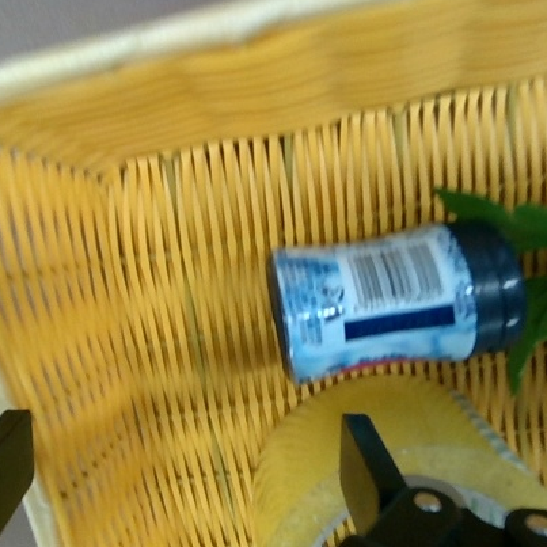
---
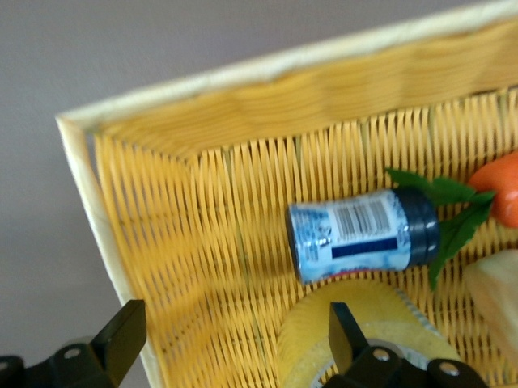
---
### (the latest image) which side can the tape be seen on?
right

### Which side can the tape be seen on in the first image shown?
right

